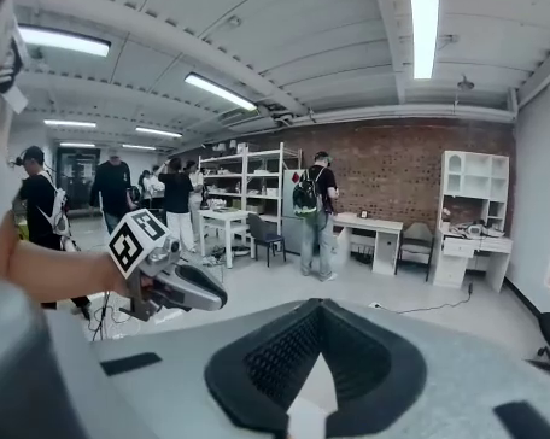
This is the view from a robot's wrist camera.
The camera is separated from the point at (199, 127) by 5.08 m.
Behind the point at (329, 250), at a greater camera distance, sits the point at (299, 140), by 1.47 m.
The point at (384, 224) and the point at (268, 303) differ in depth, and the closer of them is the point at (268, 303).
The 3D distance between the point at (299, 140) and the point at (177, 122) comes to 3.70 m.
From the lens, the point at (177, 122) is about 4.82 m away.
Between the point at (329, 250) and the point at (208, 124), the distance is 4.77 m.
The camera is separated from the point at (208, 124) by 4.84 m.
